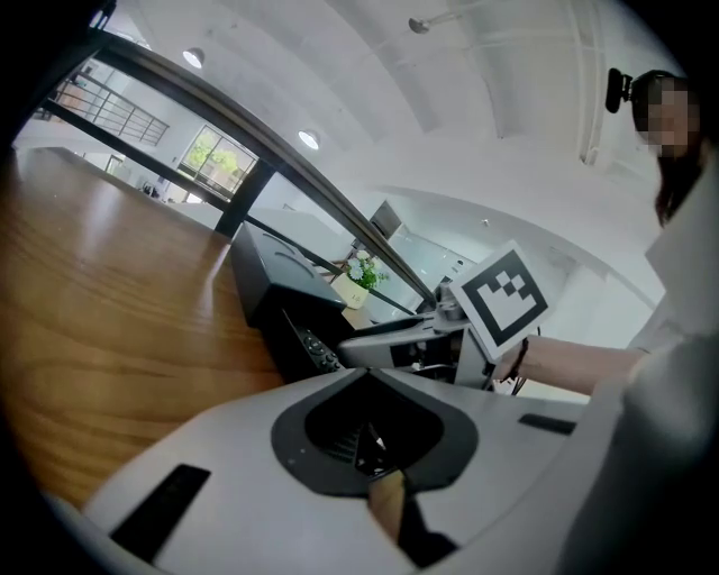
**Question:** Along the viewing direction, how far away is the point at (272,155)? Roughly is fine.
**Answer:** Roughly 35 cm from the viewpoint.

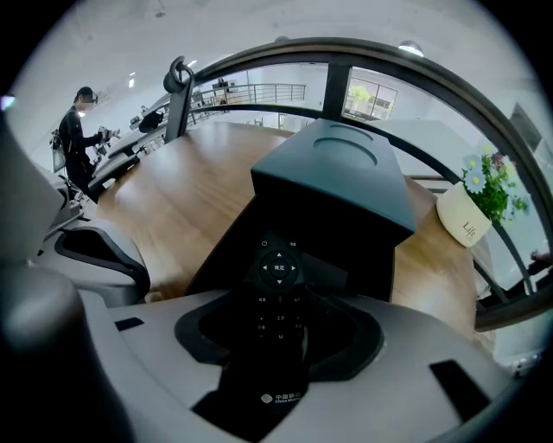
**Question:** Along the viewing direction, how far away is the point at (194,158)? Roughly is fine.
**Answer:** Roughly 28 cm from the viewpoint.

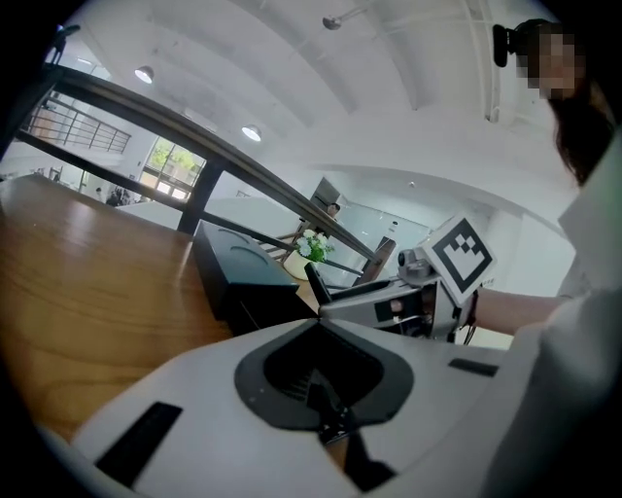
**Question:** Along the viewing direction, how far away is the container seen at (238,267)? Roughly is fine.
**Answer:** Roughly 21 cm from the viewpoint.

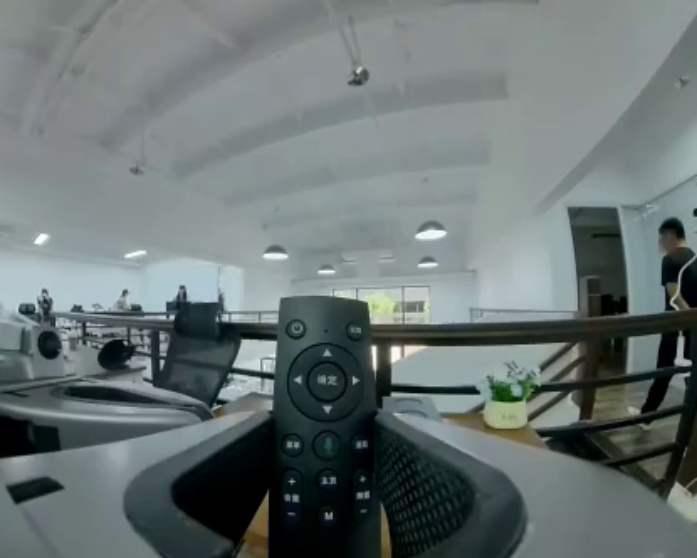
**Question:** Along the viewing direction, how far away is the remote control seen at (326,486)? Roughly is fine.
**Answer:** Roughly 8 cm from the viewpoint.

